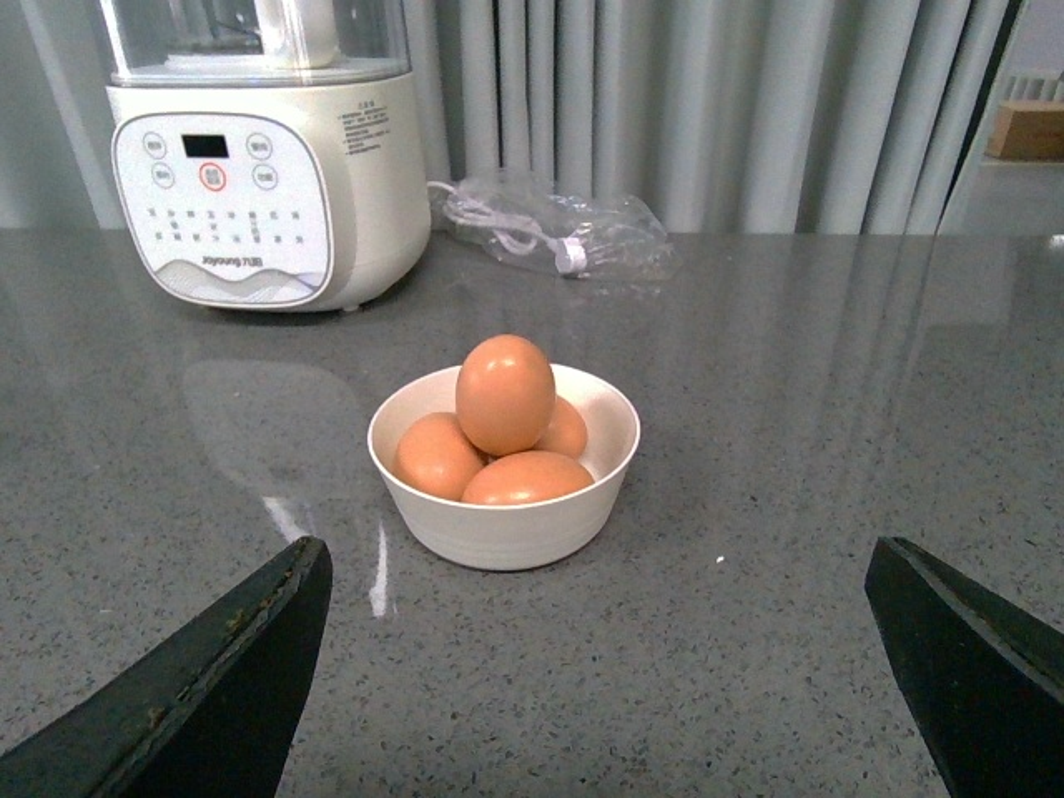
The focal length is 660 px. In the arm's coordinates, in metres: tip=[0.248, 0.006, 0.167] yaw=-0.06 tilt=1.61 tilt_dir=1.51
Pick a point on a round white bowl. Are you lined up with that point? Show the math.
Round white bowl: at (501, 536)
Spot straight below the gripper: below the image
Gap right in the image ≈ -0.023 m
Gap up in the image ≈ 0.125 m
Image right, in the arm's axes = (cos(yaw), sin(yaw)) = (cos(-0.06), sin(-0.06)) = (0.998, -0.060)
Image up, in the arm's axes = (-sin(yaw), cos(yaw)) = (0.060, 0.998)
Move = gap right × image right + gap up × image up = -0.023 × (0.998, -0.060) + 0.125 × (0.060, 0.998) = (-0.015, 0.126) m
New position = tip + move = (0.248, 0.006) + (-0.015, 0.126) = (0.233, 0.132) m
Length of the move = √((-0.015)² + 0.126²) = 0.127 m
Lined up (within 0.02 m)? 0.127 ≥ 0.02, so no
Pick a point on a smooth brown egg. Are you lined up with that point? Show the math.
Smooth brown egg: at (504, 391)
Spot straight below the gripper: below the image
Gap right in the image ≈ -0.021 m
Gap up in the image ≈ 0.161 m
Image right, in the arm's axes = (cos(yaw), sin(yaw)) = (cos(-0.06), sin(-0.06)) = (0.998, -0.060)
Image up, in the arm's axes = (-sin(yaw), cos(yaw)) = (0.060, 0.998)
Move = gap right × image right + gap up × image up = -0.021 × (0.998, -0.060) + 0.161 × (0.060, 0.998) = (-0.011, 0.162) m
New position = tip + move = (0.248, 0.006) + (-0.011, 0.162) = (0.237, 0.168) m
Length of the move = √((-0.011)² + 0.162²) = 0.162 m
Lined up (within 0.02 m)? 0.162 ≥ 0.02, so no
